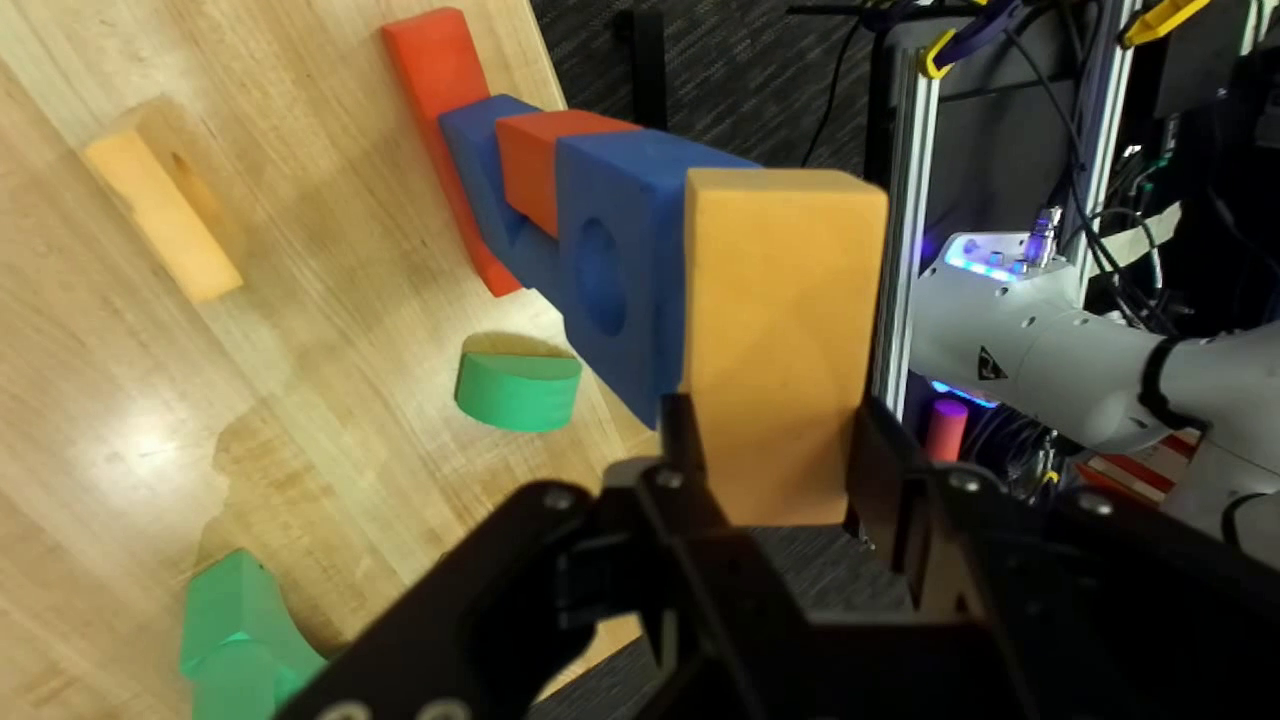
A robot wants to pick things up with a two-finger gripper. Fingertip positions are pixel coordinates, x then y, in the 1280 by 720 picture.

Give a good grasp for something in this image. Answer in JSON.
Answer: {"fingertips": [[120, 227], [221, 181]]}

